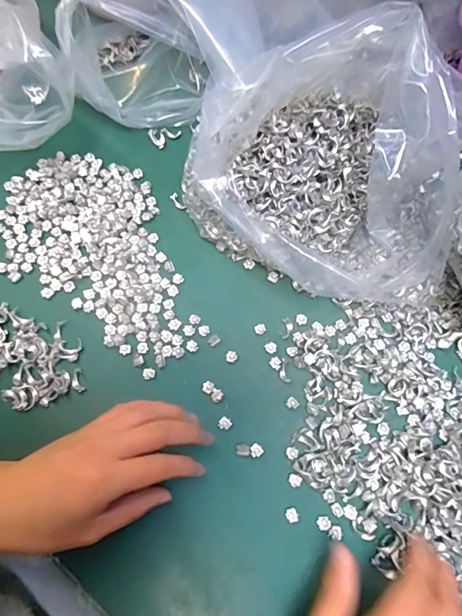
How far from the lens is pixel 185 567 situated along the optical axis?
314 mm

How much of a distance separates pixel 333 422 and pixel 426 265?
0.163 metres

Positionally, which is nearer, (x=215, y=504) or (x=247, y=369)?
(x=215, y=504)

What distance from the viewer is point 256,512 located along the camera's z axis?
0.327 m

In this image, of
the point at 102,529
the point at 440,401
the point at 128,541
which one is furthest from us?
the point at 440,401

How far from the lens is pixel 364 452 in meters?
0.342

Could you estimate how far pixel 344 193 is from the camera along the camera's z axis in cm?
37.3

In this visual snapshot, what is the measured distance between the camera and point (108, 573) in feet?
1.000

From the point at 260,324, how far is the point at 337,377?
0.076 meters

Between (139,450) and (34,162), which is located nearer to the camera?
(139,450)

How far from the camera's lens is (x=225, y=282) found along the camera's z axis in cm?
39.0

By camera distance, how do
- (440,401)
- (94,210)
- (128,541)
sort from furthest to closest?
(94,210) > (440,401) > (128,541)

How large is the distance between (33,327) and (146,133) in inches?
8.71

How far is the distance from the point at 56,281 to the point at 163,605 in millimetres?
259

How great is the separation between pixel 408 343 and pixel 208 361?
16.9cm

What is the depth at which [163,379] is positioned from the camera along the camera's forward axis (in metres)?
0.356

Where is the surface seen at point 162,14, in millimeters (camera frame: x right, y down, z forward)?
(-63, -271, 394)

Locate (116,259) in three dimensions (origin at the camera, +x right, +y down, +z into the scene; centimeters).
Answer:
(-10.1, -4.3, 38.5)

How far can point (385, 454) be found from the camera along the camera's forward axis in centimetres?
34.2

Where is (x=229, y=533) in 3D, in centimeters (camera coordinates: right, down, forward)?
(-0.2, 16.2, 32.2)

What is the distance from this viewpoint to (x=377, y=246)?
40.6 centimetres
